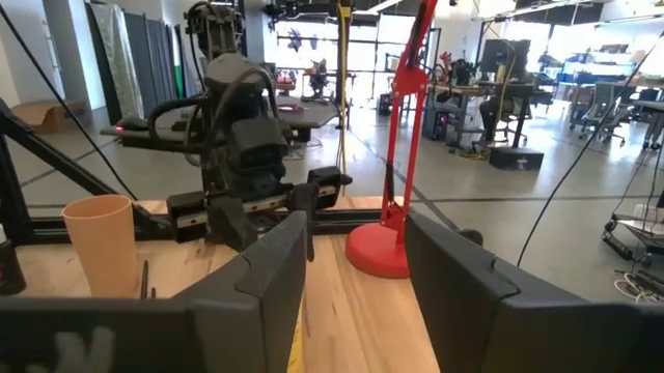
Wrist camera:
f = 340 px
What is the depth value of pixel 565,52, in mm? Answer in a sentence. From the lens, pixel 565,52 is about 4374mm away.
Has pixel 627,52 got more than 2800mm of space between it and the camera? Yep.
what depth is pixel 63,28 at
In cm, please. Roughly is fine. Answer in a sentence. The z-distance from the camera to pixel 63,28 is 455cm.
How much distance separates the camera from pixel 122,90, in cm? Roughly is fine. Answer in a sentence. The camera sees pixel 122,90 at a depth of 473cm.
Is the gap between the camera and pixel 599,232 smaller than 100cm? Nope.
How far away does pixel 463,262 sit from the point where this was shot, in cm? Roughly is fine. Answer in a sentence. The range from the camera to pixel 463,262 is 7cm.
